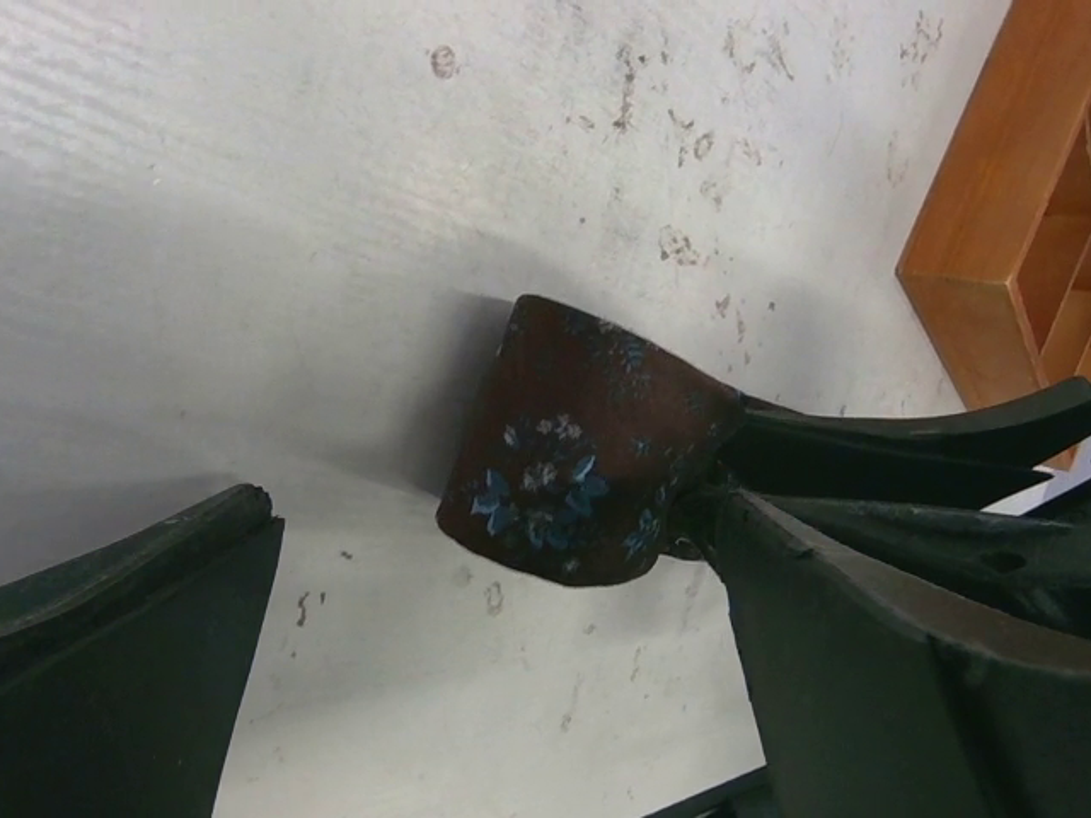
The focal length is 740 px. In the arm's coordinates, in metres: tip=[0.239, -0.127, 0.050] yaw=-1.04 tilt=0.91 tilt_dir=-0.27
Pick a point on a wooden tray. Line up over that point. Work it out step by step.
Wooden tray: pixel (1066, 67)
Spot straight below the gripper: (379, 448)
Gap right in the image ≈ 0.334 m
Gap up in the image ≈ 0.113 m
Image right, in the arm's axes = (cos(yaw), sin(yaw)) = (cos(-1.04), sin(-1.04)) = (0.506, -0.862)
Image up, in the arm's axes = (-sin(yaw), cos(yaw)) = (0.862, 0.506)
Move = gap right × image right + gap up × image up = 0.334 × (0.506, -0.862) + 0.113 × (0.862, 0.506) = (0.266, -0.231) m
New position = tip + move = (0.239, -0.127) + (0.266, -0.231) = (0.505, -0.358) m
Distance to move = √(0.266² + (-0.231)²) = 0.352 m
Lined up before moving (within 0.02 m)? 0.352 ≥ 0.02, so no
